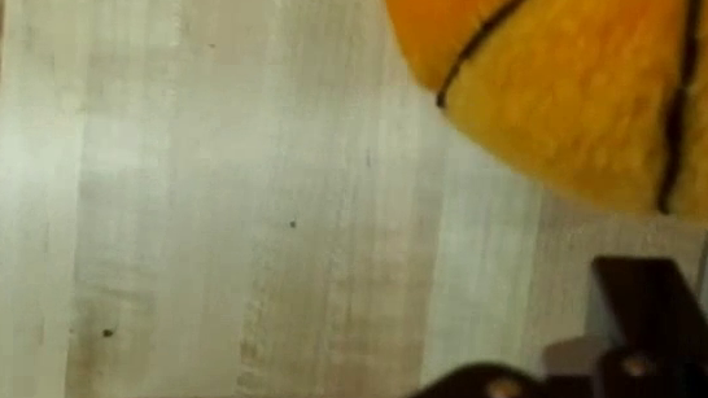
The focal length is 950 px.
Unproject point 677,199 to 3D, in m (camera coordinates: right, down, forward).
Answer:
(0.057, 0.000, 0.162)

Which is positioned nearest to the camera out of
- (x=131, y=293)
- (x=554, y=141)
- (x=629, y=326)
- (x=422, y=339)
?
(x=629, y=326)

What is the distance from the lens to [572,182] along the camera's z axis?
17.3cm

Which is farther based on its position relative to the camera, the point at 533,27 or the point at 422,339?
the point at 422,339

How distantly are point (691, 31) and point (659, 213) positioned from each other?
0.041 meters

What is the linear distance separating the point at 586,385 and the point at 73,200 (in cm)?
19.6

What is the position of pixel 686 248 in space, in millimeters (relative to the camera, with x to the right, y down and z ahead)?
(87, 13, 240)

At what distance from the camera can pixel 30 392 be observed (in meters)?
0.296

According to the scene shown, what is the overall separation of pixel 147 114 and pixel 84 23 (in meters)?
0.031

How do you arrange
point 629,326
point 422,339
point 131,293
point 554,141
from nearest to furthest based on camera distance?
point 629,326
point 554,141
point 422,339
point 131,293

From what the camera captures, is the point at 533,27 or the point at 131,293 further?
the point at 131,293

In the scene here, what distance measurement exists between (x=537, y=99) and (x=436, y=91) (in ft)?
0.124

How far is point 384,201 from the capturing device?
26.1 centimetres

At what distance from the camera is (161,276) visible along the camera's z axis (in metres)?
0.281

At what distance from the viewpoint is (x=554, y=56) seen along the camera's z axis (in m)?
0.152

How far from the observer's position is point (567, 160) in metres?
0.165

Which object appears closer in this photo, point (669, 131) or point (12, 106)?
point (669, 131)

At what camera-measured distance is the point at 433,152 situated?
257 millimetres

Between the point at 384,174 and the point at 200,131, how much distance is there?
54 millimetres

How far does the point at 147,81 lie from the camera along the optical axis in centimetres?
27.7

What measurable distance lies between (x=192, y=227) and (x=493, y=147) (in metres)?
0.121

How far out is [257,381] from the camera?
0.276 metres

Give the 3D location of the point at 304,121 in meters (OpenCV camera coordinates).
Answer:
(-0.013, -0.021, 0.265)
